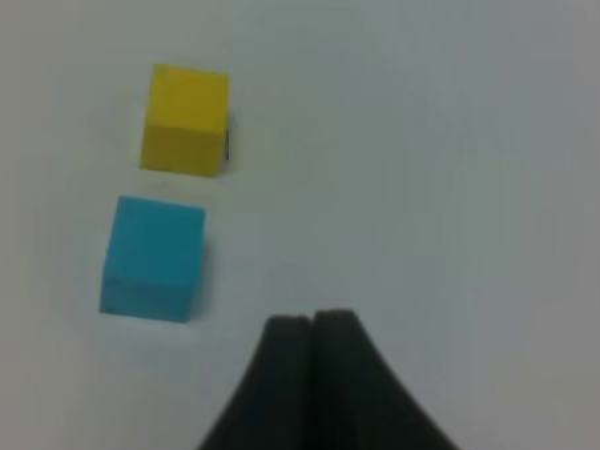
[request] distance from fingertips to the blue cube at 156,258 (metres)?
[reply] 0.238 metres.
